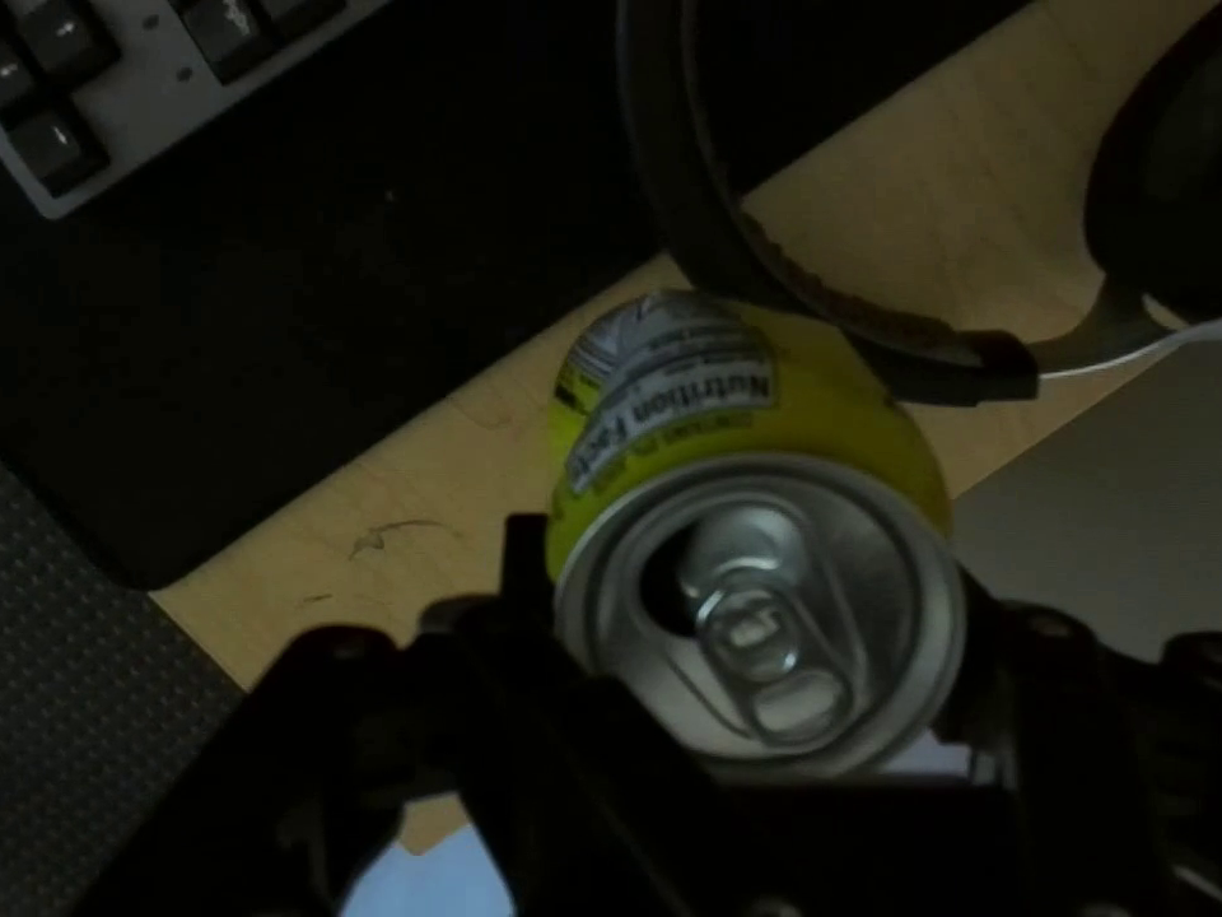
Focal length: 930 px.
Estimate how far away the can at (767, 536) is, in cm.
13.4
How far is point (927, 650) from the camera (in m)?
0.134
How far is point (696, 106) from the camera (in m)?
0.235
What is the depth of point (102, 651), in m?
1.170
